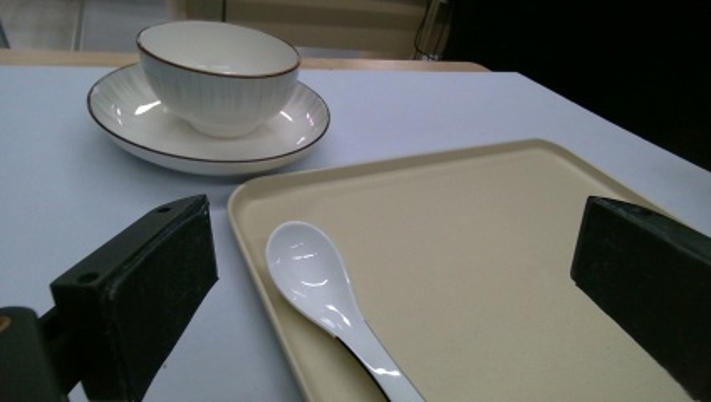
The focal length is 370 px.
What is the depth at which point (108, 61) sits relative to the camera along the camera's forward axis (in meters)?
0.426

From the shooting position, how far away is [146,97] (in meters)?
0.310

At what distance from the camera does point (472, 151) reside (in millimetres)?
358

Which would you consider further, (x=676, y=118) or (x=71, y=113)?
(x=676, y=118)

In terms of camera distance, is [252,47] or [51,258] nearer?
[51,258]

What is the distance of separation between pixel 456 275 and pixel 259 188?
0.145 metres

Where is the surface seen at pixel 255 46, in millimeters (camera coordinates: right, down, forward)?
(-87, -136, 317)

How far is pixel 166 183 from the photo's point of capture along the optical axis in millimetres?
251

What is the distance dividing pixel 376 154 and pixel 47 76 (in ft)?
1.024

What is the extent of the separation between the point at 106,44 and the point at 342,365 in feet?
8.121

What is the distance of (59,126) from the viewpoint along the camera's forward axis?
277 mm

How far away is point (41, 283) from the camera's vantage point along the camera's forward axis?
17.5 cm

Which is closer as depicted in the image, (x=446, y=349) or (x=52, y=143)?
(x=446, y=349)

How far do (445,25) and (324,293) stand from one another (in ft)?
6.065

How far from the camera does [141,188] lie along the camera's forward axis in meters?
0.242

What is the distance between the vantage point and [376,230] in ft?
0.833

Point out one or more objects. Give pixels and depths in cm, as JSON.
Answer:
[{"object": "tray", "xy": [520, 252], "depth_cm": 27.0}, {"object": "spoon", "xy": [322, 288], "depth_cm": 19.6}]

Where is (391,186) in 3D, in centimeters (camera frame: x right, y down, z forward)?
(2.9, -1.2, 29.8)
